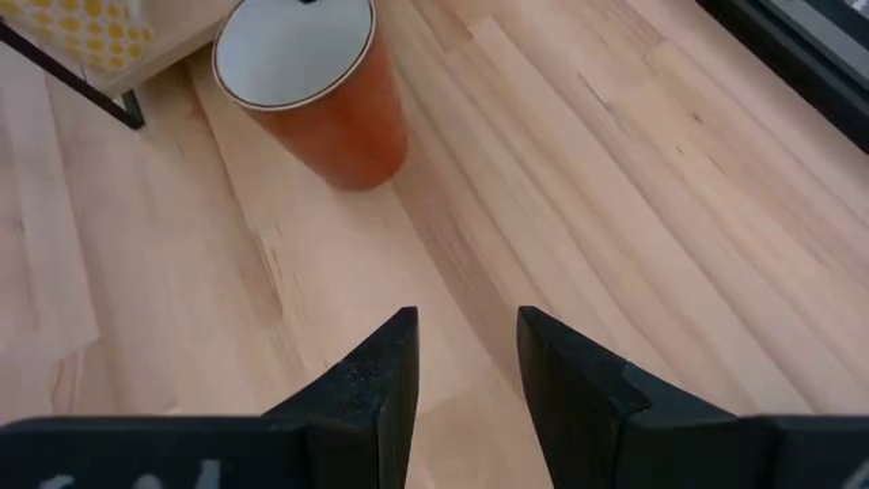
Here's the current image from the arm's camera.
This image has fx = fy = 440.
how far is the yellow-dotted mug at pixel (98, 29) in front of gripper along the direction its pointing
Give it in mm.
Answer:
It's 255 mm.
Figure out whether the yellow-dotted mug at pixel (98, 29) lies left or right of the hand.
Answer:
Left!
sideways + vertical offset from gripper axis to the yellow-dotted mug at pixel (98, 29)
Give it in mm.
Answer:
Move 251 mm left and 91 mm up.
